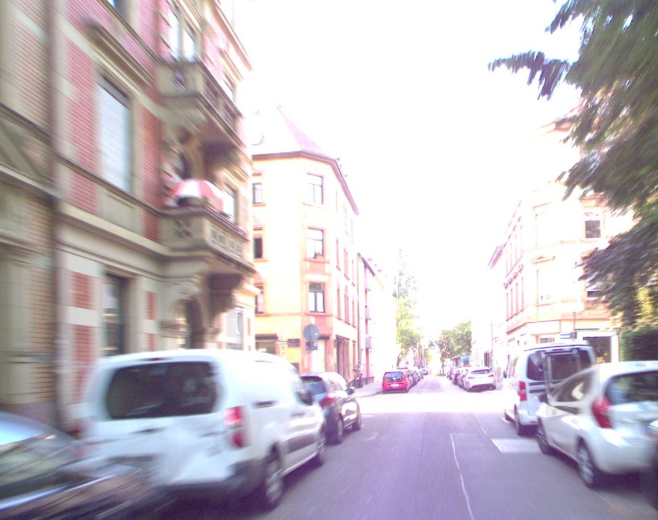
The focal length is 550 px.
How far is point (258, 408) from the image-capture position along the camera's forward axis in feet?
19.5

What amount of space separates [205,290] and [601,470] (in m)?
12.0

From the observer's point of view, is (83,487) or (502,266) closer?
(83,487)

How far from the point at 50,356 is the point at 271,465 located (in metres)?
5.41

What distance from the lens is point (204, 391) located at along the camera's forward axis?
566 cm

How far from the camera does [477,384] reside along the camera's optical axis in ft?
106

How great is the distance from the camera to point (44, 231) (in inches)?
404

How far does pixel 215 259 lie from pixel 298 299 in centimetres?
2013

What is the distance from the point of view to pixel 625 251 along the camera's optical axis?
11.3 m

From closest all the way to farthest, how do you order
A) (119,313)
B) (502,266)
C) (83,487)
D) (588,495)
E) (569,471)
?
(83,487), (588,495), (569,471), (119,313), (502,266)

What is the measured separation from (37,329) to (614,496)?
8.96 metres

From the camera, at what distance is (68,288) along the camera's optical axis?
34.4 feet

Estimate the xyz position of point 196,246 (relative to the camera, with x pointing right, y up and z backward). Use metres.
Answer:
(-2.87, 0.21, -13.56)

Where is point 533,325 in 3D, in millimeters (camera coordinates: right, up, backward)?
(12010, -3636, -30773)

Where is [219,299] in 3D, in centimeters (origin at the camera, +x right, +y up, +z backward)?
(-291, -115, -1617)

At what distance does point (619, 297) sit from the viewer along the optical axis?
11.8m

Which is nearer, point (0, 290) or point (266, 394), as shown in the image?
point (266, 394)

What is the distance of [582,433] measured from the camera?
20.2 ft

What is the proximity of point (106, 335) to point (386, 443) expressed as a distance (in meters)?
5.88

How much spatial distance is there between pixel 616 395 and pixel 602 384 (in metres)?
0.21

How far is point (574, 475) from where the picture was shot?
6.76 meters

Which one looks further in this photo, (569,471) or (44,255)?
(44,255)

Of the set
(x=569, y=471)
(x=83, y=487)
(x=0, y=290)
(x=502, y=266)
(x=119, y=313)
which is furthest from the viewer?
(x=502, y=266)
